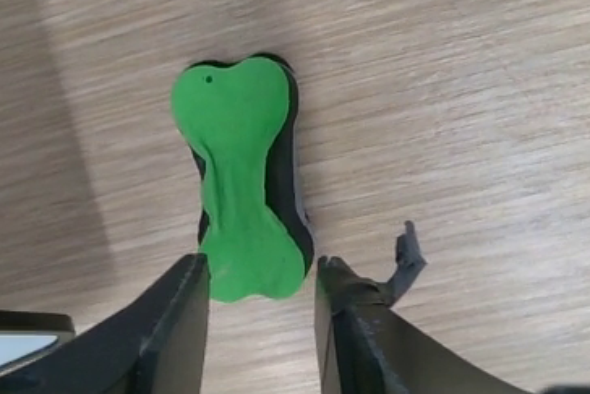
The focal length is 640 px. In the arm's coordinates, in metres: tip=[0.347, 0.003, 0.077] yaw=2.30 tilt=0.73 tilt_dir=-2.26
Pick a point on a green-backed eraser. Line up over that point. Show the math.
Green-backed eraser: pixel (234, 111)
Going straight down, the gripper lands at: (280, 232)
Error right in the image ≈ -0.014 m
Error up in the image ≈ 0.035 m
Image right, in the arm's axes = (cos(yaw), sin(yaw)) = (cos(2.30), sin(2.30)) = (-0.666, 0.746)
Image up, in the arm's axes = (-sin(yaw), cos(yaw)) = (-0.746, -0.666)
Move = error right × image right + error up × image up = -0.014 × (-0.666, 0.746) + 0.035 × (-0.746, -0.666) = (-0.017, -0.034) m
Goal = tip + move = (0.347, 0.003) + (-0.017, -0.034) = (0.330, -0.031) m
Length of the move = √((-0.017)² + (-0.034)²) = 0.038 m
Lined up before moving (within 0.02 m)? 0.038 ≥ 0.02, so no
